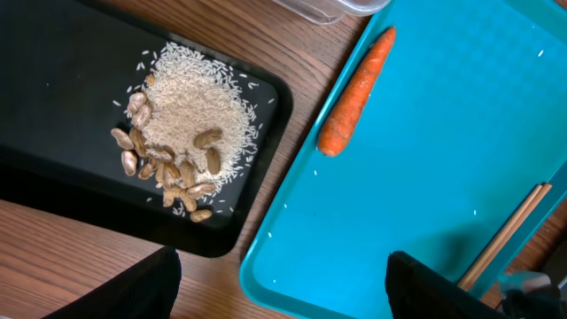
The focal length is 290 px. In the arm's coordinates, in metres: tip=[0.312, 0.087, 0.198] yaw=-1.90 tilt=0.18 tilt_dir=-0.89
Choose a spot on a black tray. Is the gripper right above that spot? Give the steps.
Black tray: pixel (72, 57)
Spot straight below the gripper: (263, 134)
Error right in the image ≈ -0.167 m
Error up in the image ≈ 0.070 m
Image right, in the arm's axes = (cos(yaw), sin(yaw)) = (cos(-1.90), sin(-1.90)) = (-0.323, -0.946)
Image up, in the arm's axes = (-sin(yaw), cos(yaw)) = (0.946, -0.323)
Move = error right × image right + error up × image up = -0.167 × (-0.323, -0.946) + 0.070 × (0.946, -0.323) = (0.120, 0.135) m
Target = tip + move = (0.312, 0.087) + (0.120, 0.135) = (0.432, 0.222) m
Distance to move = √(0.120² + 0.135²) = 0.181 m
Lined up (within 0.02 m)? 0.181 ≥ 0.02, so no
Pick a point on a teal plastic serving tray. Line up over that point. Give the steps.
Teal plastic serving tray: pixel (457, 144)
Spot straight below the gripper: (263, 134)
Error right in the image ≈ 0.207 m
Error up in the image ≈ -0.013 m
Image right, in the arm's axes = (cos(yaw), sin(yaw)) = (cos(-1.90), sin(-1.90)) = (-0.323, -0.946)
Image up, in the arm's axes = (-sin(yaw), cos(yaw)) = (0.946, -0.323)
Move = error right × image right + error up × image up = 0.207 × (-0.323, -0.946) + (-0.013) × (0.946, -0.323) = (-0.079, -0.192) m
Target = tip + move = (0.312, 0.087) + (-0.079, -0.192) = (0.233, -0.105) m
Distance to move = √((-0.079)² + (-0.192)²) = 0.208 m
Lined up before the move (within 0.02 m)? 0.208 ≥ 0.02, so no
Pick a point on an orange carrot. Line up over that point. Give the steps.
Orange carrot: pixel (339, 125)
Spot straight below the gripper: (263, 134)
Error right in the image ≈ 0.069 m
Error up in the image ≈ 0.013 m
Image right, in the arm's axes = (cos(yaw), sin(yaw)) = (cos(-1.90), sin(-1.90)) = (-0.323, -0.946)
Image up, in the arm's axes = (-sin(yaw), cos(yaw)) = (0.946, -0.323)
Move = error right × image right + error up × image up = 0.069 × (-0.323, -0.946) + 0.013 × (0.946, -0.323) = (-0.010, -0.069) m
Target = tip + move = (0.312, 0.087) + (-0.010, -0.069) = (0.302, 0.018) m
Distance to move = √((-0.010)² + (-0.069)²) = 0.070 m
Lined up before the move (within 0.02 m)? 0.070 ≥ 0.02, so no
